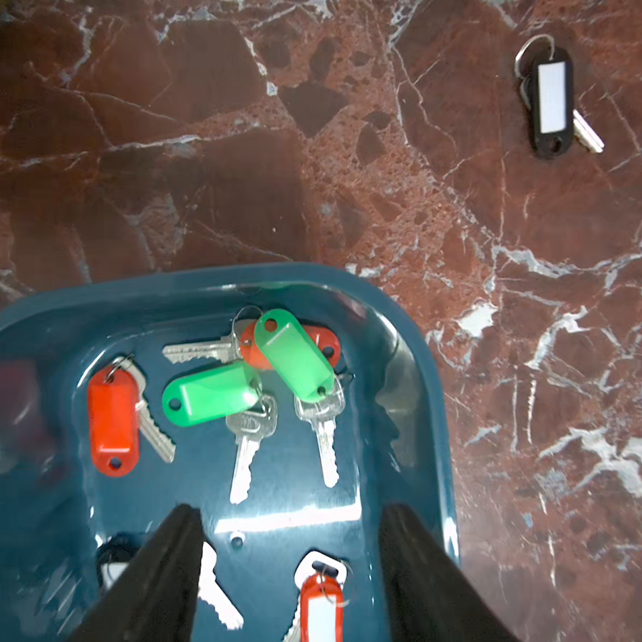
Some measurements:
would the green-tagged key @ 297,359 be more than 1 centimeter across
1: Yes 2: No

1

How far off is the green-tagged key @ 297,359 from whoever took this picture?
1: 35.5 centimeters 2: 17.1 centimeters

2

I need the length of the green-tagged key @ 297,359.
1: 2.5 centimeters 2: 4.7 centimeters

2

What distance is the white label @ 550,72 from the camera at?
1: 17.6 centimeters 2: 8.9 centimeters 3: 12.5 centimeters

1

